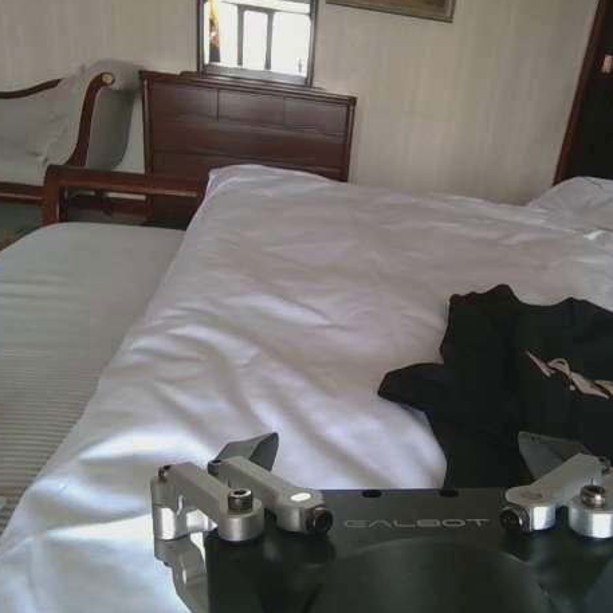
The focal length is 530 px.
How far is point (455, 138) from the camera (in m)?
3.627
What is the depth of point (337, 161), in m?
3.107
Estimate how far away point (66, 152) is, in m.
2.635
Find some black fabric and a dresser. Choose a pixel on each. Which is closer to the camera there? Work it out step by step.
Black fabric: pixel (566, 369), depth: about 59.9 cm
Dresser: pixel (205, 121), depth: about 290.6 cm
Depths: 59.9 < 290.6
Answer: black fabric
